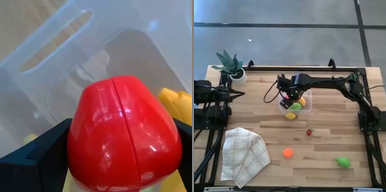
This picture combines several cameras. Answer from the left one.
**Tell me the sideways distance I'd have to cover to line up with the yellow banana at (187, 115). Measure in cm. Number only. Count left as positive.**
-5

